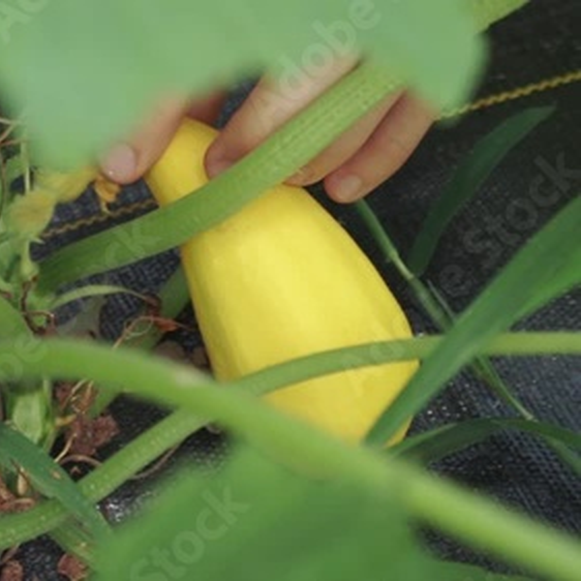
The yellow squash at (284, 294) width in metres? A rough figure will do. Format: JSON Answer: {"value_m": 0.08}
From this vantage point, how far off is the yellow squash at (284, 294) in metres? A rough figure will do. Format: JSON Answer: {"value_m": 0.98}
